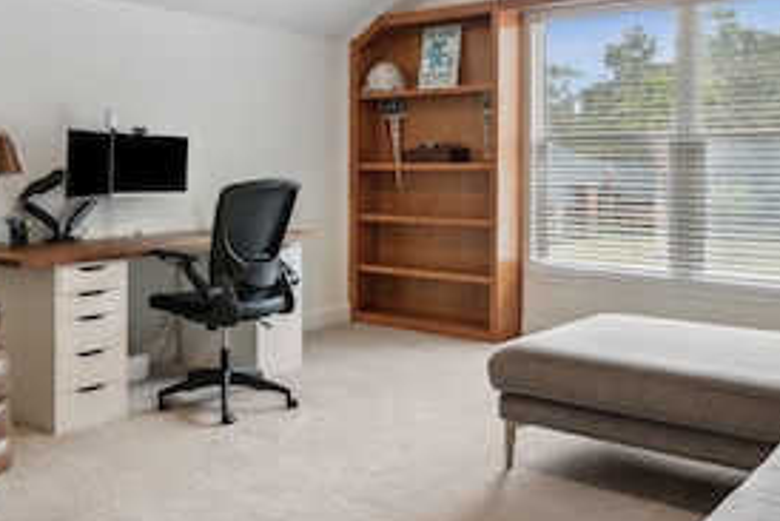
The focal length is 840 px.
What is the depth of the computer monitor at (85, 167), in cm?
405.5
